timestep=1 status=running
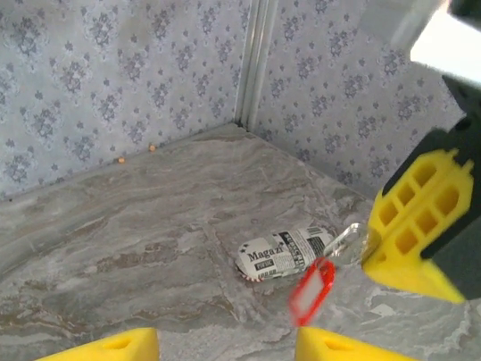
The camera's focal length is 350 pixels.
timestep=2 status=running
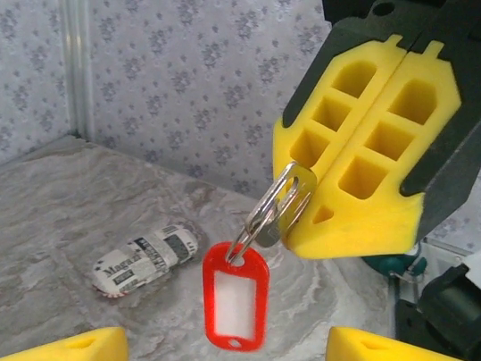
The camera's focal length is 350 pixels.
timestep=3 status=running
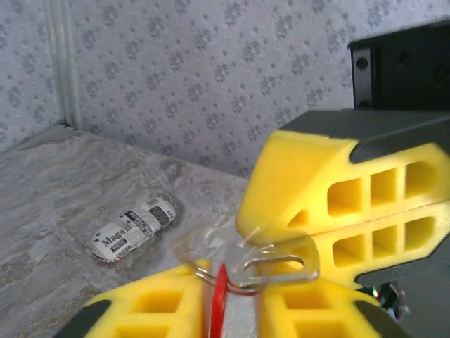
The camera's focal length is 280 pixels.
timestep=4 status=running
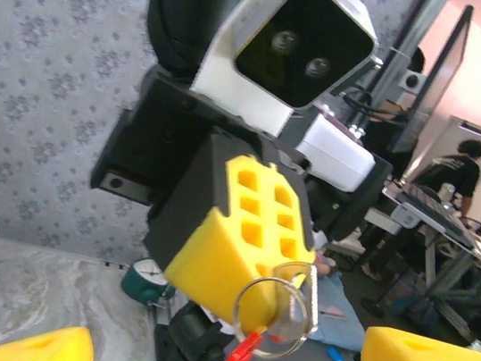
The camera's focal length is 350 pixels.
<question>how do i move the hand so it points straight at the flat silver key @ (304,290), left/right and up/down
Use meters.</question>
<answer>Move 0.023 meters to the right and 0.007 meters up to align with the flat silver key @ (304,290).</answer>
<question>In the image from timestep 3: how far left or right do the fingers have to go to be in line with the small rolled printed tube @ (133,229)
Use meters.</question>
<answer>Roughly 0.165 meters to the left.</answer>
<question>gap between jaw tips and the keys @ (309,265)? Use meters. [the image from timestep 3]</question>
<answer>It's 0.030 meters.</answer>
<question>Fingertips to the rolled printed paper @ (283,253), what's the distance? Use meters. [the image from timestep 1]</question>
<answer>Estimated at 0.404 meters.</answer>
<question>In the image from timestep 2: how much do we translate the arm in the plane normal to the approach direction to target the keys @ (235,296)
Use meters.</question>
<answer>Shift 0.003 meters to the right and 0.002 meters up.</answer>
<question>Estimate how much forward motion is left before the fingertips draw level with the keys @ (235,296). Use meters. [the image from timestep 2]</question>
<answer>0.019 meters in the pointing direction.</answer>
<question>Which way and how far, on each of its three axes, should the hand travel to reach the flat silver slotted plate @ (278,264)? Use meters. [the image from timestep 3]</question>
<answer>Go 0.013 meters to the right, 0.015 meters up and 0.011 meters back.</answer>
